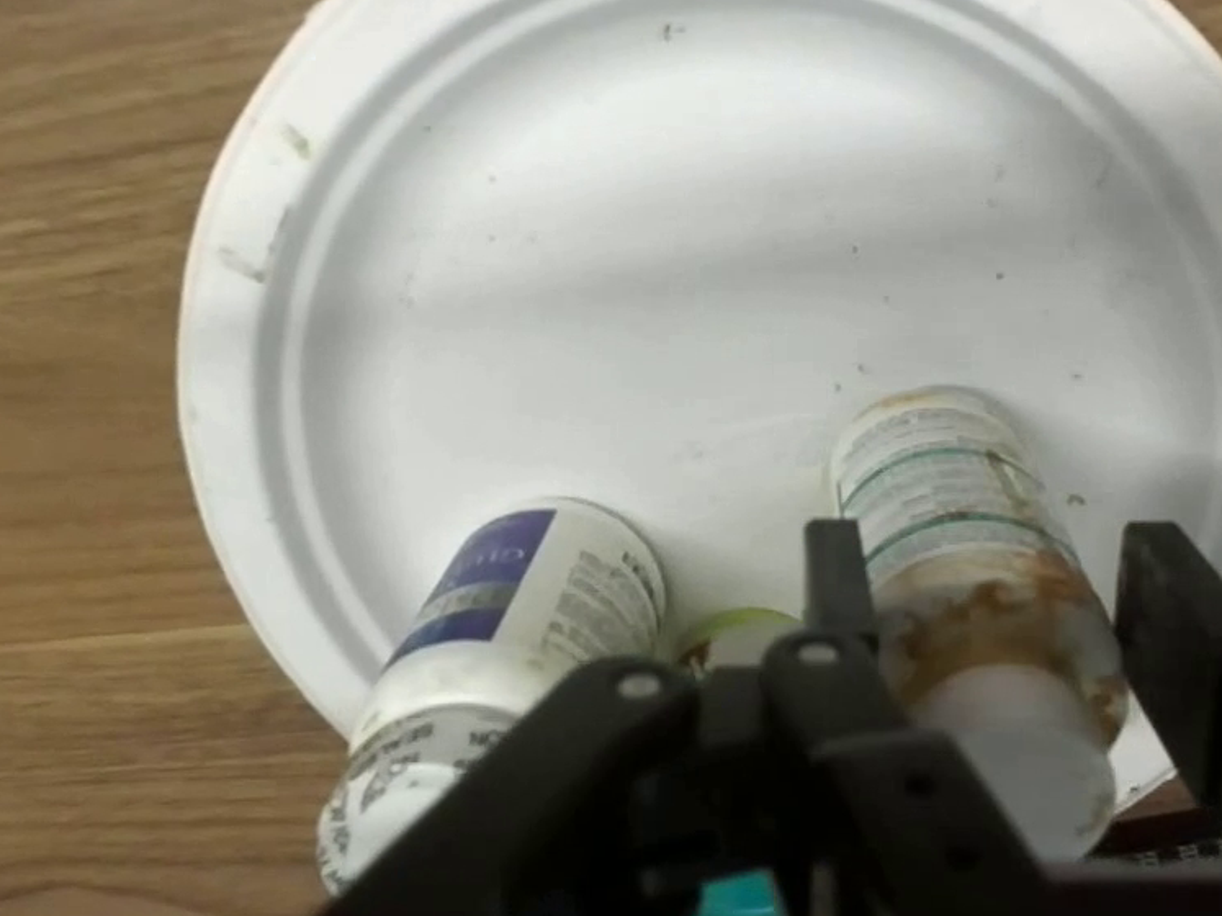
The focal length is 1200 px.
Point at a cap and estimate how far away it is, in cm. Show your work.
Position in the image: (1010, 710)
Edge pixels: (964, 671), (1105, 828)
Apparent size = √((1105 − 964)² + (828 − 671)²) = 211 px
Real size ≈ 2.6 cm
Depth = focal length × real size ÷ apparent size = 1200 × 2.6 ÷ 211 = 14.8 cm
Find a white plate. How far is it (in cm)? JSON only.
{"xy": [741, 143], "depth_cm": 22.0}
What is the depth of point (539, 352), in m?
0.239
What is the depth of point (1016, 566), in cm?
16.3
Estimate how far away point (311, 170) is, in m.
0.208
